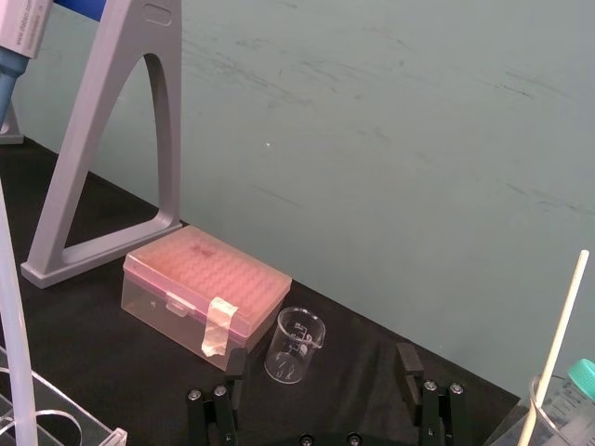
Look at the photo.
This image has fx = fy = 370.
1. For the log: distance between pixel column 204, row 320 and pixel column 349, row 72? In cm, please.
Roughly 48.4 centimetres in a straight line.
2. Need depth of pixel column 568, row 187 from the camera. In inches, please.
That's 21.0 inches.
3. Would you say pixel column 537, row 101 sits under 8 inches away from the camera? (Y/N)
N.
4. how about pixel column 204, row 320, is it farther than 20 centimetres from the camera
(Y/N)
Y.
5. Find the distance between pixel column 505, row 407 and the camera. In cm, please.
Maybe 34.9 centimetres.
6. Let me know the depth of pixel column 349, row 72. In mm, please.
Looks like 597 millimetres.
